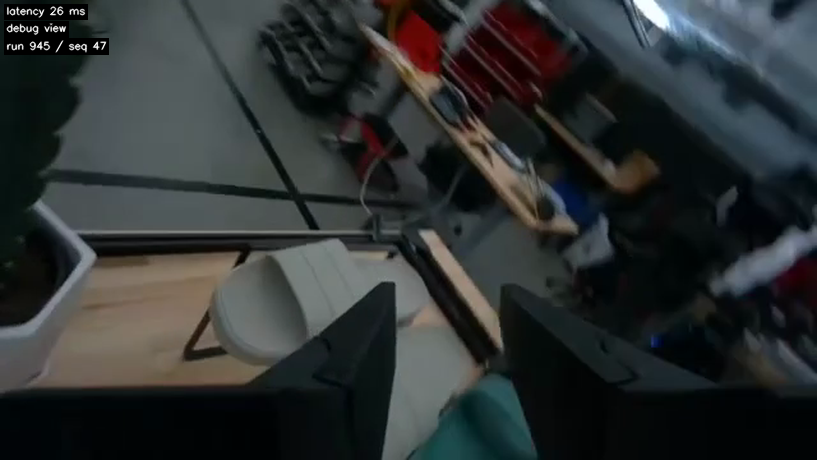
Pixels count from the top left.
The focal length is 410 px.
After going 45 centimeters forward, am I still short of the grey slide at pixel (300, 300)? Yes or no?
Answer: no
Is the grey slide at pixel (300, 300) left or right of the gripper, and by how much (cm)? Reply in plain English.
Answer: The lateral move that lines the hand up with the grey slide at pixel (300, 300) is 10.3 centimeters to the left.
